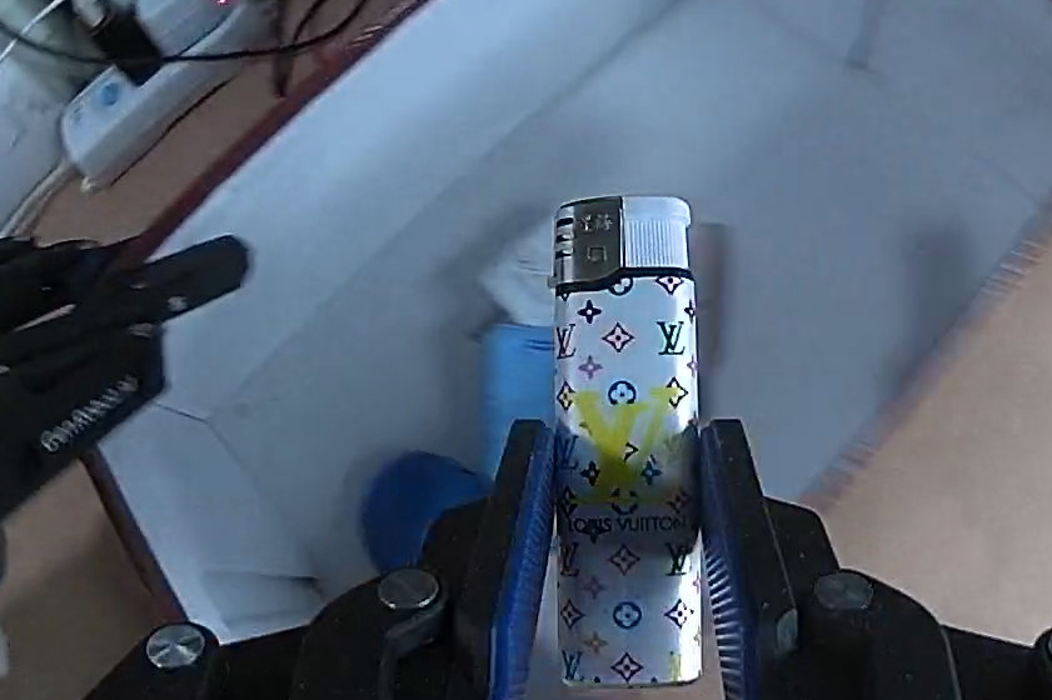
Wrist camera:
### 0.8 centimetres wide hole, the patterned lighter at (623, 378) pass or not
Return a boolean.
false

### What is the depth value of the patterned lighter at (623, 378)?
11.7 centimetres

